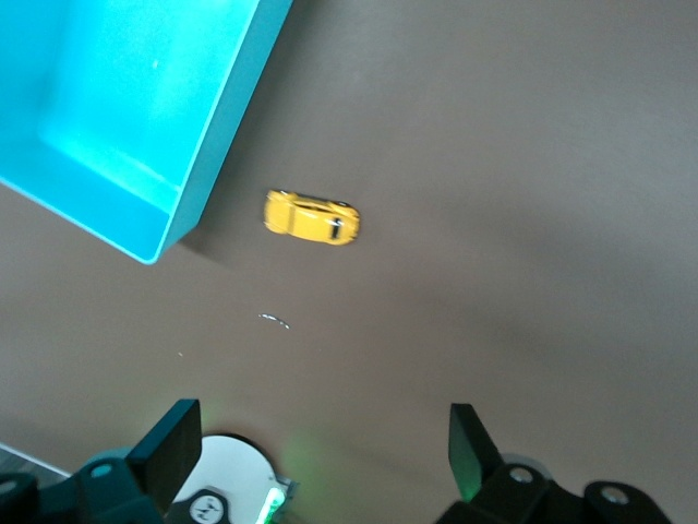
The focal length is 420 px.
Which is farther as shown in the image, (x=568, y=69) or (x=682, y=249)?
(x=682, y=249)

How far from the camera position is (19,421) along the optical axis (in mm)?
692

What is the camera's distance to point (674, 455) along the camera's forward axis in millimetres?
544

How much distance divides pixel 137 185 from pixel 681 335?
26.34 inches

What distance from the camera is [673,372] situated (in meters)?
0.504

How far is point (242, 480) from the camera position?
0.598 meters

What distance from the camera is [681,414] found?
522mm

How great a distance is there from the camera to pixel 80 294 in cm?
58.4

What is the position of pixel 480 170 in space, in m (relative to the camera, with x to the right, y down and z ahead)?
(0.137, -0.103, 0.453)

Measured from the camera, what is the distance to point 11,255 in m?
0.577

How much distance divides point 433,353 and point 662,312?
265 mm

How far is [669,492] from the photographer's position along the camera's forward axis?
22.25 inches

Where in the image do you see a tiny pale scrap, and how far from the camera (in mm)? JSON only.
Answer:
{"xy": [274, 318], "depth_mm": 555}

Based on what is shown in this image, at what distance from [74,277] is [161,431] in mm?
555

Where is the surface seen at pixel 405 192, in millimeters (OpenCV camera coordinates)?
(59, -83, 473)

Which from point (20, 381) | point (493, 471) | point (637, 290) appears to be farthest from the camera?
point (20, 381)

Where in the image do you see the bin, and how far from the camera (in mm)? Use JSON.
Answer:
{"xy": [206, 165], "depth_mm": 433}

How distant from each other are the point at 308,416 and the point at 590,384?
37.6cm
